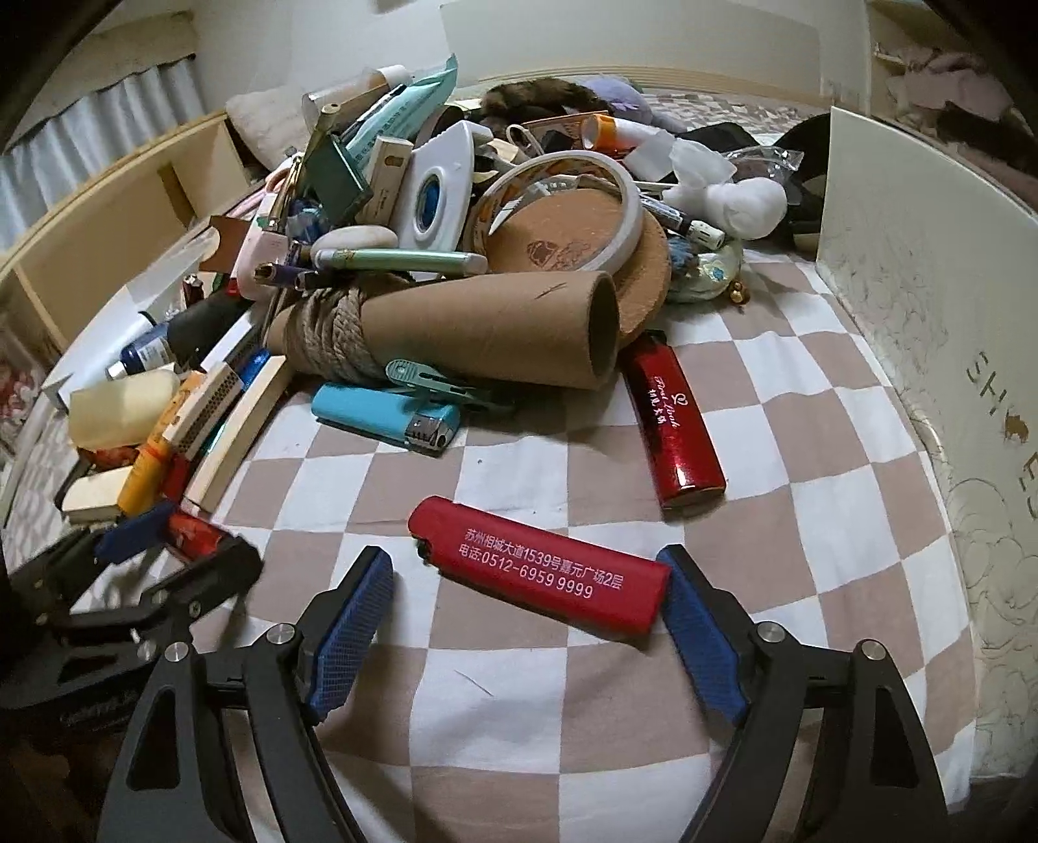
**Planning a pinch grasp on the matte red lighter: how wide is it? Use a full sentence.**
The matte red lighter is roughly 0.022 m across.

**depth from camera for the matte red lighter
Use a full sentence.**
The range from the camera to the matte red lighter is 0.099 m.

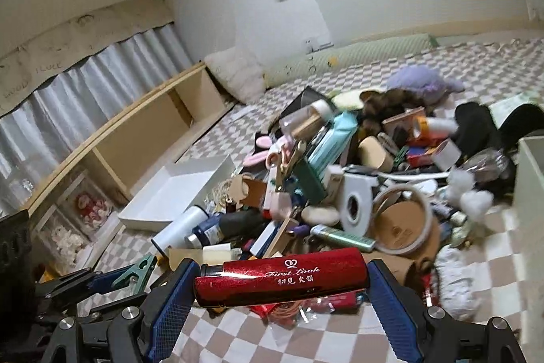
**Planning a pinch grasp on the shiny red lighter: how wide is it? Use a full sentence.**
The shiny red lighter is roughly 0.021 m across.

**depth from camera for the shiny red lighter
Use a full sentence.**
The range from the camera to the shiny red lighter is 0.102 m.

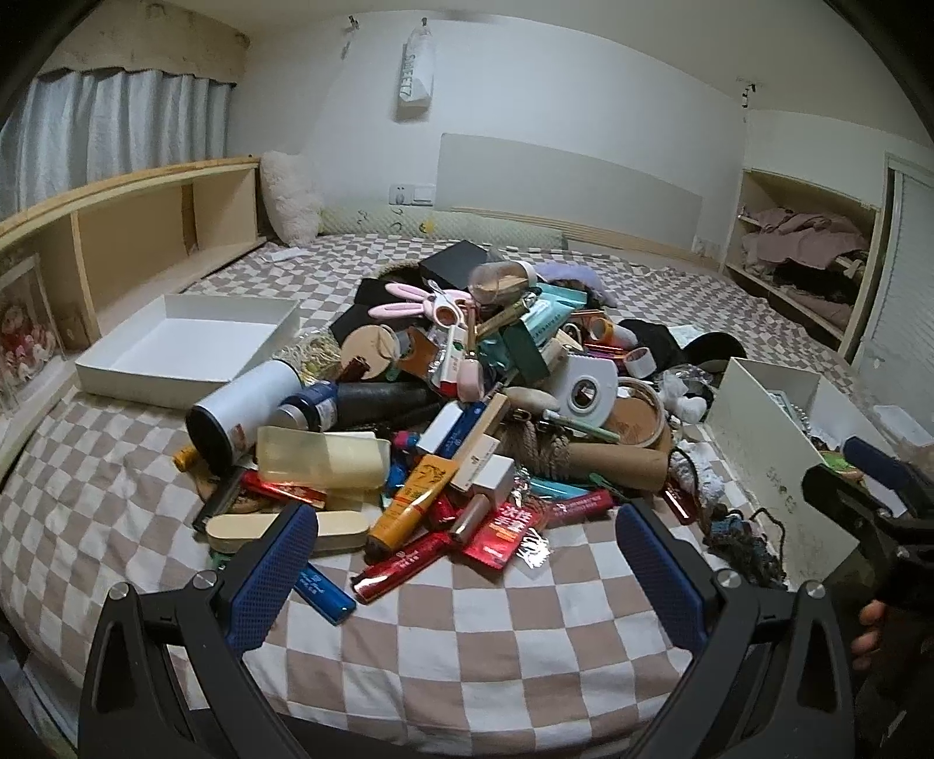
**Planning a pinch grasp on the orange tube: how wide is it? Use a full sentence.**
The orange tube is roughly 0.028 m across.

**depth from camera for the white pillow
Use a full sentence.**
The range from the camera to the white pillow is 0.855 m.

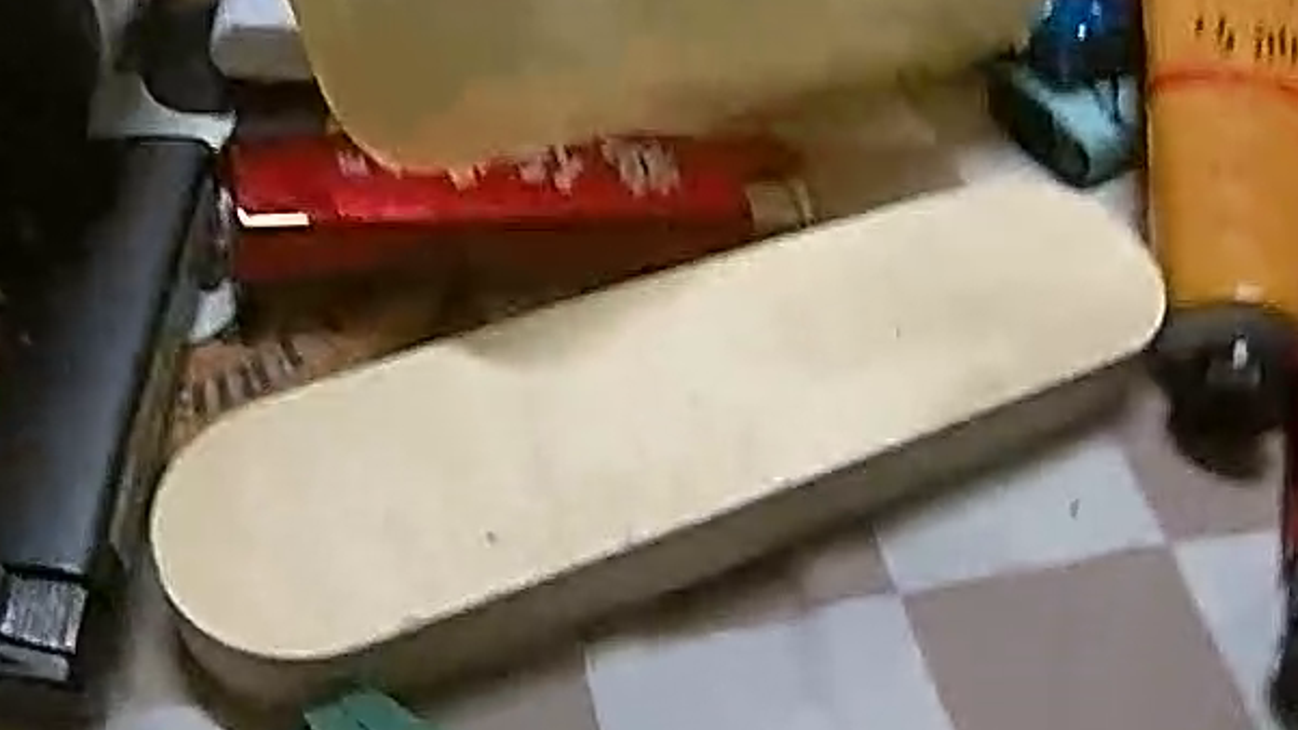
**Planning a pinch grasp on the cream case: how wide is it? Use a full sentence.**
The cream case is roughly 0.035 m across.

**depth from camera for the cream case
Use a full sentence.**
The range from the camera to the cream case is 0.147 m.

